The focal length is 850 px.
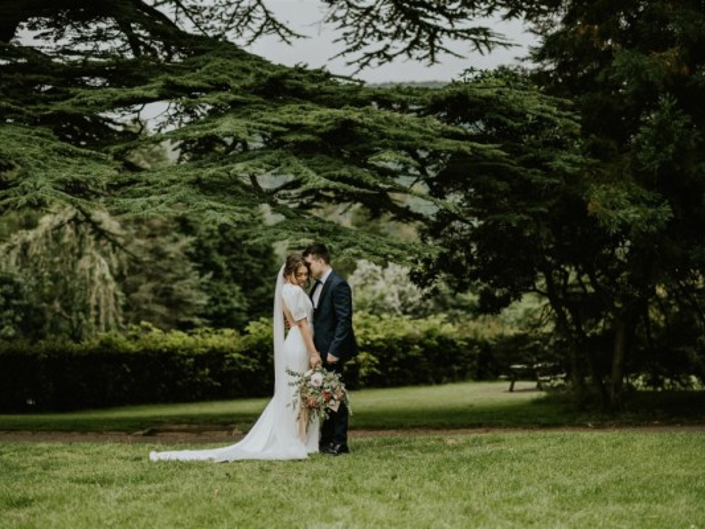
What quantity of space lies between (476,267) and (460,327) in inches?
678

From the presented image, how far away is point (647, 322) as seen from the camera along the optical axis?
17.0 metres

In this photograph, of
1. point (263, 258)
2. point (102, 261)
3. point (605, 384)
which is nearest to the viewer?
point (605, 384)

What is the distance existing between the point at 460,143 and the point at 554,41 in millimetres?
5329

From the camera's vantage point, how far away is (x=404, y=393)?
2670 cm

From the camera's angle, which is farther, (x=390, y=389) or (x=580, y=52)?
(x=390, y=389)

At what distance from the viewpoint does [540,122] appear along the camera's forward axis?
43.7 feet

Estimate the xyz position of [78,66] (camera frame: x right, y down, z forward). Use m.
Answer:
(-4.18, -3.02, 12.99)

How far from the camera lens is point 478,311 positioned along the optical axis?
702 inches

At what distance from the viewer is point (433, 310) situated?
41066 millimetres

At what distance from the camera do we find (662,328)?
61.6 ft

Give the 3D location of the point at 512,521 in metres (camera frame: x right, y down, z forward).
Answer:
(1.15, 1.84, 6.09)

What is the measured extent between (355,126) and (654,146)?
16.2ft

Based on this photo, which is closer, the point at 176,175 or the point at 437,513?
the point at 437,513

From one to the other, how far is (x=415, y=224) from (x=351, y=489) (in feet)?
28.3

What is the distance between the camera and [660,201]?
44.7 ft

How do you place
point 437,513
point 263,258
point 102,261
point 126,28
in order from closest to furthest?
1. point 437,513
2. point 126,28
3. point 102,261
4. point 263,258

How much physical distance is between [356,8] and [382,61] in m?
1.08

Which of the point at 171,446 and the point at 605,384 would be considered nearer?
the point at 171,446

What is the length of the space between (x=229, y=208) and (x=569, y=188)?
18.6 feet

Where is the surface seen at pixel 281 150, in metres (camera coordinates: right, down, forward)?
(-0.93, -1.49, 11.11)

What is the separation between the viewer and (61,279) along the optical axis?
29852 millimetres

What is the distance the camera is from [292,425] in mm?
9062
